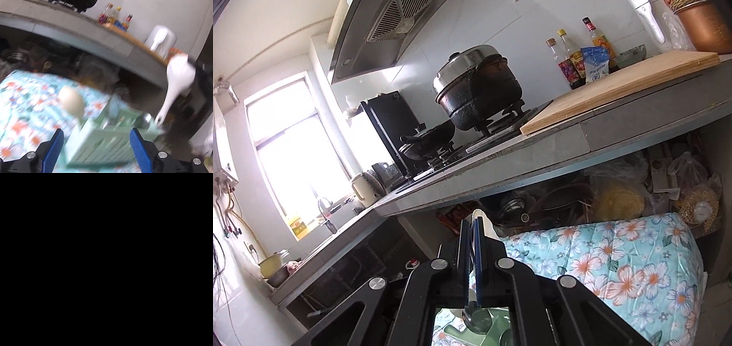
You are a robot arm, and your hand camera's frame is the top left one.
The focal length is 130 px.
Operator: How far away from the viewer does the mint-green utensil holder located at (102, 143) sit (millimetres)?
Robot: About 199 mm.
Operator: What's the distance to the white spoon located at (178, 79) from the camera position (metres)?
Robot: That's 0.232 m.
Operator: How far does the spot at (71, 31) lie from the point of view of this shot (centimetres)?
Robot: 38.6 cm.
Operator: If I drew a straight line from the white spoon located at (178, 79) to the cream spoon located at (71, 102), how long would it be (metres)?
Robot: Roughly 0.214 m in a straight line.
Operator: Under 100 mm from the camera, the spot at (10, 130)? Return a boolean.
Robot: false
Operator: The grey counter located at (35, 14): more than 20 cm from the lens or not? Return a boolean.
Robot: true
